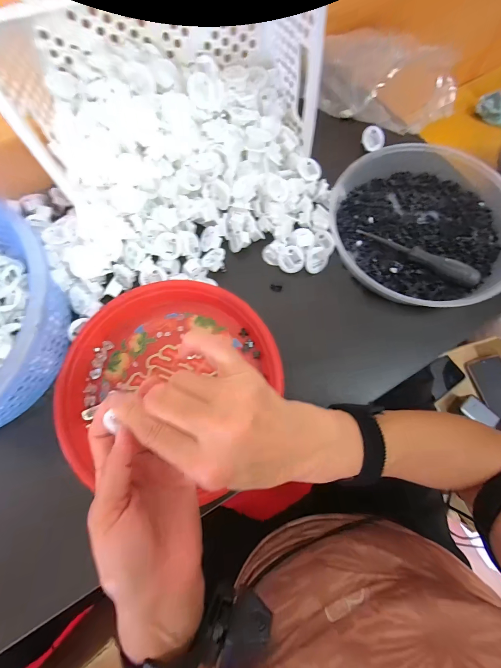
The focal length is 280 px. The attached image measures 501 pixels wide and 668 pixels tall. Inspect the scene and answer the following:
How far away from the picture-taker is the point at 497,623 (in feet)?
0.617

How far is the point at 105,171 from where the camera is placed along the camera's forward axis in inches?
13.08

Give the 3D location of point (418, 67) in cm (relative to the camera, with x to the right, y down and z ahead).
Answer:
(23.8, -37.7, 39.8)

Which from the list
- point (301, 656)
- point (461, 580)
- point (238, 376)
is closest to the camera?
point (238, 376)

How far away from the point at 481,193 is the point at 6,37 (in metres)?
0.557

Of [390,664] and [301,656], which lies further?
[301,656]

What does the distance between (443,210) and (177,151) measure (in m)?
0.359

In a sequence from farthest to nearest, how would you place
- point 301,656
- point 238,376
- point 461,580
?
point 461,580, point 301,656, point 238,376

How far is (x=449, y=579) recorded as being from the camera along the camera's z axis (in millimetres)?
273

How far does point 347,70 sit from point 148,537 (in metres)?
0.627

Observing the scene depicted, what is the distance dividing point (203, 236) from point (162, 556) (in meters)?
0.340

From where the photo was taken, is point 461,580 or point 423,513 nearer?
point 461,580

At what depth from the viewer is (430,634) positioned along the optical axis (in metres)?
0.197

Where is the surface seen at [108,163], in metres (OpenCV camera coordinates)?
(-0.167, -0.201, 0.330)

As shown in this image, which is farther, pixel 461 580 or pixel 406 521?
pixel 406 521

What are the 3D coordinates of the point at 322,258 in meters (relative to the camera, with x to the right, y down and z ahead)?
(0.093, -0.098, 0.363)

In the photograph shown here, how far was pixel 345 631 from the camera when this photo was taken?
0.223 metres

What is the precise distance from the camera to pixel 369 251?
368 millimetres

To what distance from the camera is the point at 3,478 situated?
39.9 cm

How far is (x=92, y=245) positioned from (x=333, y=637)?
0.449 metres

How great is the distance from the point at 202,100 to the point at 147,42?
0.082 meters

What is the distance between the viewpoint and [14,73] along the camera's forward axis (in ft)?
0.898

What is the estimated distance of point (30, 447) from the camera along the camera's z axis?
43.9 cm
